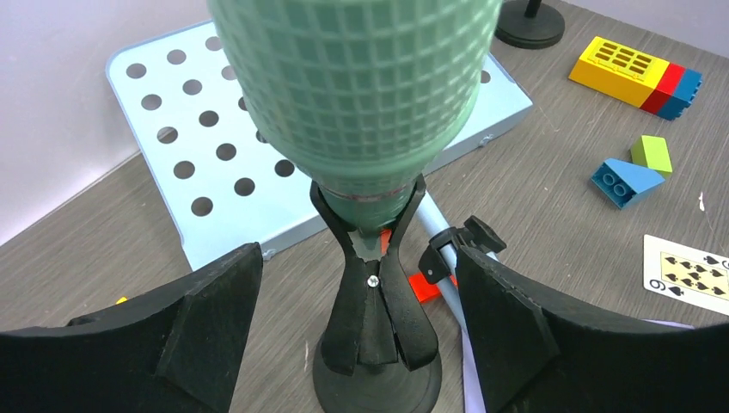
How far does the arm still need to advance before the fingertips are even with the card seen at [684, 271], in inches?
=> 3.9
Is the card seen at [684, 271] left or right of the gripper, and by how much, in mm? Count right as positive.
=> +317
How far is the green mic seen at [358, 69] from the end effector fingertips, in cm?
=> 10.3
